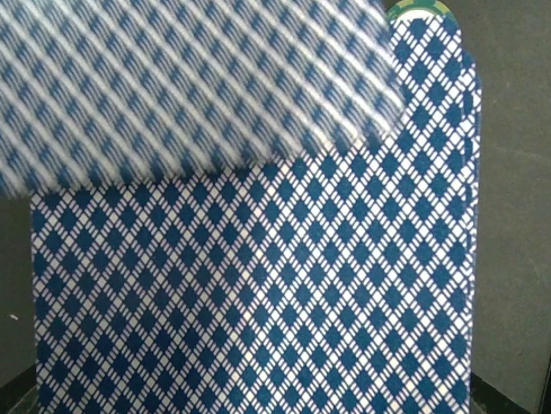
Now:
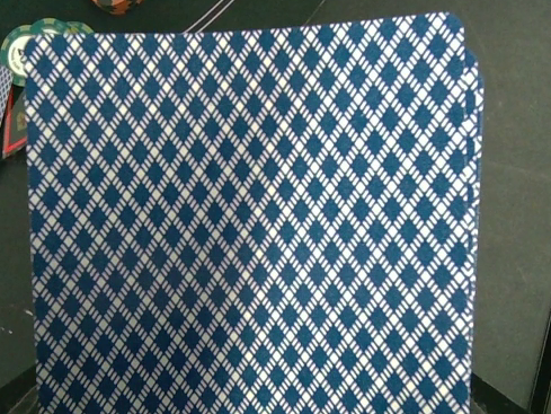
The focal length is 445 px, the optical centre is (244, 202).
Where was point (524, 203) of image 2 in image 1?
[535, 190]
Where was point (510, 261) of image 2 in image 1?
[521, 252]
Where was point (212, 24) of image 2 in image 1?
hidden
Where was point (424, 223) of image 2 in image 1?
moved
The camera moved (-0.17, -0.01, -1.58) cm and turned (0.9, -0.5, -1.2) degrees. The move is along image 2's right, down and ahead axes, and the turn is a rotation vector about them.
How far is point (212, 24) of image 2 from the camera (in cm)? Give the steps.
Same point in image 1: hidden, so can't triangulate
Depth ≈ 27.9 cm
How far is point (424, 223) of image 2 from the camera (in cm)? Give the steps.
Same point in image 1: it moved, so can't triangulate
Depth ≈ 7.6 cm
